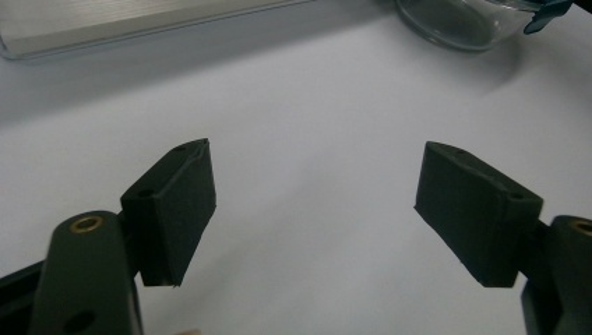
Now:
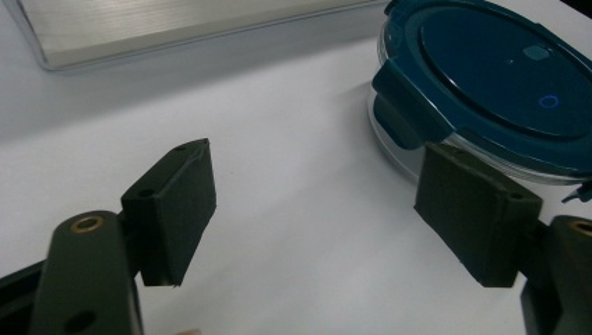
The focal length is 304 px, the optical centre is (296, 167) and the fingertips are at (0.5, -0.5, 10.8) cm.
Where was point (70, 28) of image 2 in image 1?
[32, 13]
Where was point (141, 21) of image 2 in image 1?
[113, 6]
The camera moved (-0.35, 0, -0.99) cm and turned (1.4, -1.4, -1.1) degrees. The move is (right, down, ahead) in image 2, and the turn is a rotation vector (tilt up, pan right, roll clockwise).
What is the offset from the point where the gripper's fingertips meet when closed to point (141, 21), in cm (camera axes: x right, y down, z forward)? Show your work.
Match in image 1: (113, 6)
Lens distortion: small
With the camera's turn undone = (113, 6) rotated by (-1.4, 1.4, 1.1) degrees = (128, 14)
Parallax in x = 128 − 141 = -13 px
Pixels from centre = 128 − 296 = -168 px
Depth = (focal length × move right − pixels from centre × move ahead) ÷ parallax = (304 × (-0.35) − (-168) × (-0.99)) ÷ (-13) = (-106.4 − 166.32) ÷ (-13) = -272.72 ÷ (-13) = 21.0 cm
Right of the camera ≈ -10.8 cm
Down from the camera ≈ -10.2 cm
Offset = (right, down, depth) − fingertips = (-10.8, -10.2, 21.0) − (0.5, -0.5, 10.8) = (-11.3, -9.7, 10.2) cm
Between the fingers? no
